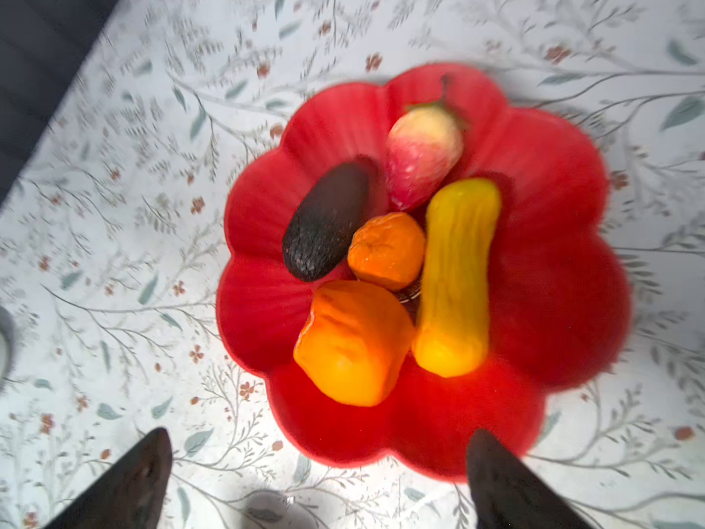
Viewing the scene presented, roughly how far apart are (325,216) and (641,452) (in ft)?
0.751

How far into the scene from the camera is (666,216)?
0.233 metres

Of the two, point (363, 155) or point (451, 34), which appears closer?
point (363, 155)

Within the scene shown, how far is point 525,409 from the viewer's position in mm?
185

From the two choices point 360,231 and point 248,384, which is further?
point 248,384

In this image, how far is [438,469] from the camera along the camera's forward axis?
182 mm

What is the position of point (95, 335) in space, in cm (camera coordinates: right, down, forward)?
(-25.9, 6.7, 30.8)

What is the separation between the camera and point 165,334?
0.291 metres

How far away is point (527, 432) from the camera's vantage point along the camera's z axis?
17.9 centimetres

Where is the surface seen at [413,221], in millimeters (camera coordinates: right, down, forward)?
(40, -27, 228)

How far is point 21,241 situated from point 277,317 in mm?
369

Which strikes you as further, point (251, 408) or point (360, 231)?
point (251, 408)

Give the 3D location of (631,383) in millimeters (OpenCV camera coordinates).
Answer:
(166, 67, 217)

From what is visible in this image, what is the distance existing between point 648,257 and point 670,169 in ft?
0.193

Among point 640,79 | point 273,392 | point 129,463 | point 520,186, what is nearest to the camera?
point 129,463

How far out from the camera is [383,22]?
31.6cm

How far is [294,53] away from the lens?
1.091 feet

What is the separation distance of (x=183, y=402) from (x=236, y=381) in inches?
2.11

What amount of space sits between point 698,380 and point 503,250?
12.2cm

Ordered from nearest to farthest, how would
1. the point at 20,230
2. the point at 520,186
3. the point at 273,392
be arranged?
the point at 273,392, the point at 520,186, the point at 20,230

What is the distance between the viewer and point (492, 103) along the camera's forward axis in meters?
0.226

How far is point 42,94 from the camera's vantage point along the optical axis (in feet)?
1.372

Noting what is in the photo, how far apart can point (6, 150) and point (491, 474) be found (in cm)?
62.8
